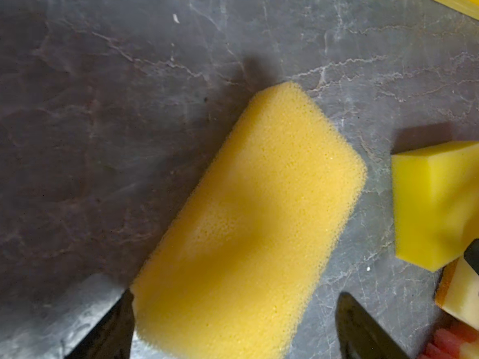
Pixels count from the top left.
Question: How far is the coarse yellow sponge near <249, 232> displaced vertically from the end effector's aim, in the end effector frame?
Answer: 0.4 in up

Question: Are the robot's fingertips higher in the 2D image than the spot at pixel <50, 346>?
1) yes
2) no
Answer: 1

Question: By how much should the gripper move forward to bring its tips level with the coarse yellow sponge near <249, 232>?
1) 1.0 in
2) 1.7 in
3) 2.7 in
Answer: 1

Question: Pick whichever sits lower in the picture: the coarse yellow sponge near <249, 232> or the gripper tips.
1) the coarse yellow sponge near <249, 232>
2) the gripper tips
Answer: 2

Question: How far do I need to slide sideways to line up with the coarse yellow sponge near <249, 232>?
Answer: 0.3 in right

